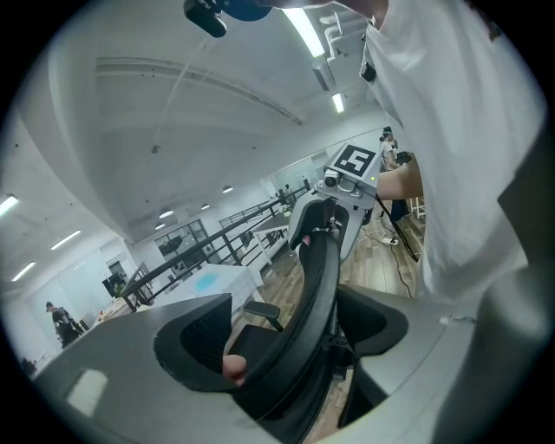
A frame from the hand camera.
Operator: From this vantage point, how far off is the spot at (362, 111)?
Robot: The spot at (362, 111) sits about 365 centimetres away.
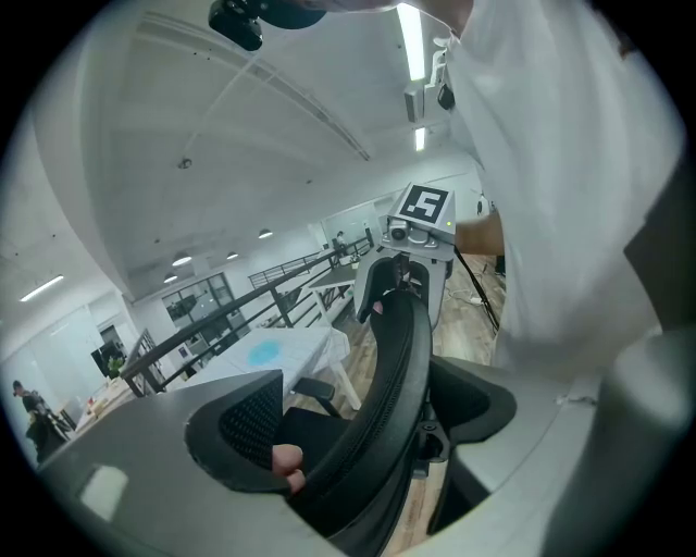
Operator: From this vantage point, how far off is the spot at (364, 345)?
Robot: The spot at (364, 345) sits about 206 centimetres away.
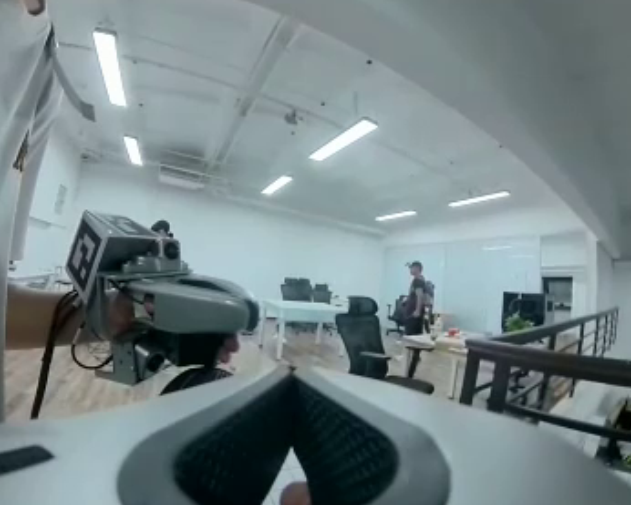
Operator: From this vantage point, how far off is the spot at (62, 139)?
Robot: The spot at (62, 139) sits about 386 centimetres away.
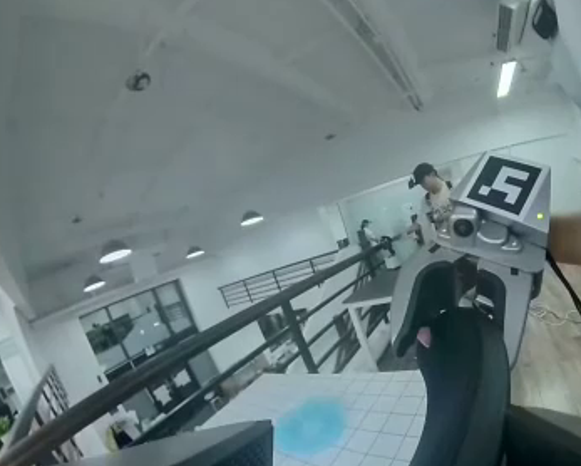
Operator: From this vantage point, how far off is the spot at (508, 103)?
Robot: The spot at (508, 103) sits about 393 centimetres away.
